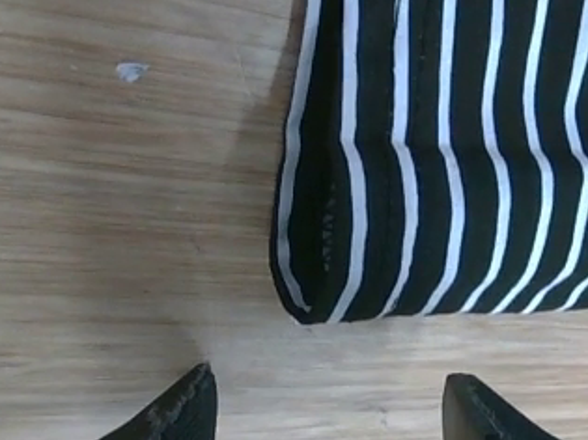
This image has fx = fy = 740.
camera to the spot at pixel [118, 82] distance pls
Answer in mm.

Roughly 126 mm.

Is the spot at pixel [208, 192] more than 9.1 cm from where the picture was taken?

yes

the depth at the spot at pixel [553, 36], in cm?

The camera is 14.4 cm from the spot at pixel [553, 36].

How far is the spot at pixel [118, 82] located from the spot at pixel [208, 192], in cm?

I'd say 2.5 cm.

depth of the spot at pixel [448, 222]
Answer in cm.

13.4 cm.

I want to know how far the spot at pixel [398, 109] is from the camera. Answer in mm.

The camera is 136 mm from the spot at pixel [398, 109].

